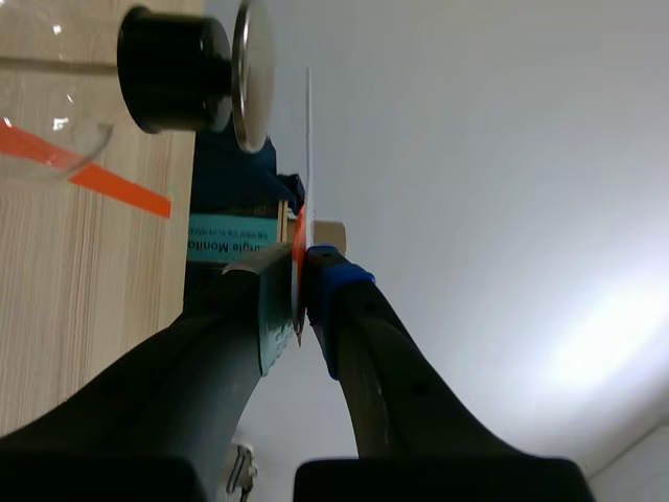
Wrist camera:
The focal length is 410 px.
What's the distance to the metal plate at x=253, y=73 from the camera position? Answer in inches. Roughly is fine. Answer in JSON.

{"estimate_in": 5}

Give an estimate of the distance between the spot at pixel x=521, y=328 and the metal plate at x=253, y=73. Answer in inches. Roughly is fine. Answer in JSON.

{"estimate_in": 58}

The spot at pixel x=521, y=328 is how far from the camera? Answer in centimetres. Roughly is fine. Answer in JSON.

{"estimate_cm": 141}

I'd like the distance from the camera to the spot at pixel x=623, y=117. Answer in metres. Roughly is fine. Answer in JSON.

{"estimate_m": 0.94}

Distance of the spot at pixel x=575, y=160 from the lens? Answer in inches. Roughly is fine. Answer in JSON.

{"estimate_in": 40}

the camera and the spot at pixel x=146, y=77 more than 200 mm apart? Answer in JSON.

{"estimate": false}

